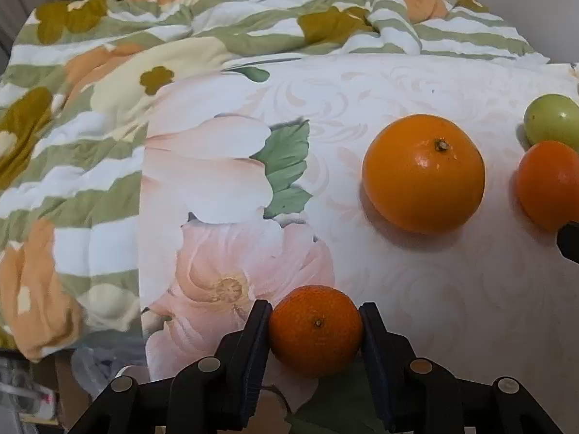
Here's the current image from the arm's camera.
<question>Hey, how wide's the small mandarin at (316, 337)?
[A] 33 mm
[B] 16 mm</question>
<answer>A</answer>
